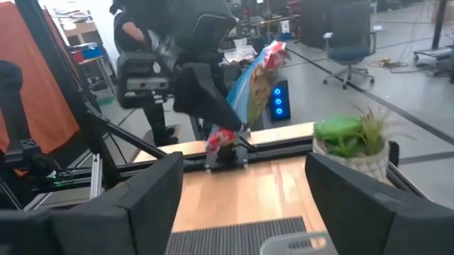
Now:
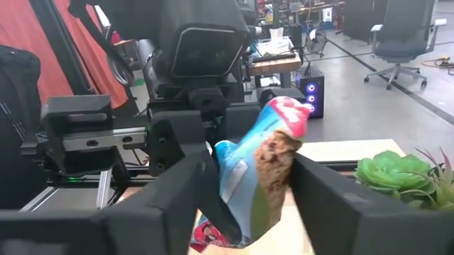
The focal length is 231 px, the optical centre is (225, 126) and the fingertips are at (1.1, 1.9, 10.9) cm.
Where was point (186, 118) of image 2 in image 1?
[202, 67]
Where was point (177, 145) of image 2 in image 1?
[197, 83]
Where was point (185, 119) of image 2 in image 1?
[201, 67]
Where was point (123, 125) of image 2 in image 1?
[157, 76]
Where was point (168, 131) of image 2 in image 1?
[191, 75]
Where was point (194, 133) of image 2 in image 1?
[207, 76]
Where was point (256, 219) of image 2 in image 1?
[249, 111]
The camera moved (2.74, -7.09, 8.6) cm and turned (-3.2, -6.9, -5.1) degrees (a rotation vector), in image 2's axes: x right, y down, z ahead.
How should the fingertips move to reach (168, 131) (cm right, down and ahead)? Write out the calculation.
In image 1: (191, 75)
Lens distortion: small
Corrected for the turn = (191, 75) rotated by (3.2, 6.9, 5.1) degrees = (224, 60)
Disparity in y = 60 - 131 = -71 px
Pixels from centre = 60 - 126 = -66 px
Depth = (focal length · move down - pixels from centre · move ahead) / disparity = (231 · (-7.09) - (-66) · 8.6) / (-71) = (-1637.79 - (-567.6)) / (-71) = -1070.19 / (-71) = 15.1 cm
Right of the camera = (x - centre x) · depth / focal length = (168 - 225) · 15.1 / 231 = -3.7 cm
Down from the camera = (y - centre y) · depth / focal length = (131 - 126) · 15.1 / 231 = 0.3 cm
Offset = (right, down, depth) - fingertips = (-3.7, 0.3, 15.1) - (1.1, 1.9, 10.9) = (-4.8, -1.6, 4.2) cm
Between the fingers? no
